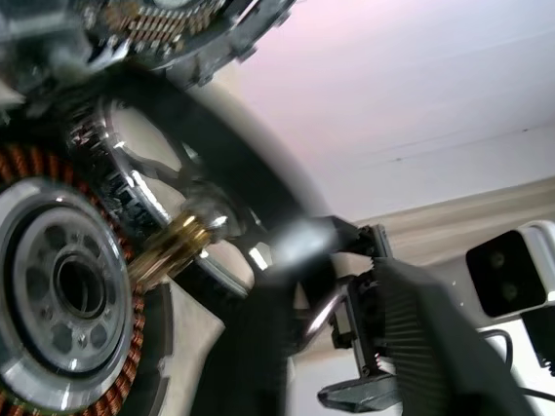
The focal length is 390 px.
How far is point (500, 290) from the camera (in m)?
0.201
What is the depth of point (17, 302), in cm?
10.1
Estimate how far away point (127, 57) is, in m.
0.104
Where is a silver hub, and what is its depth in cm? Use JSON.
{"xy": [56, 291], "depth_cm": 11.4}
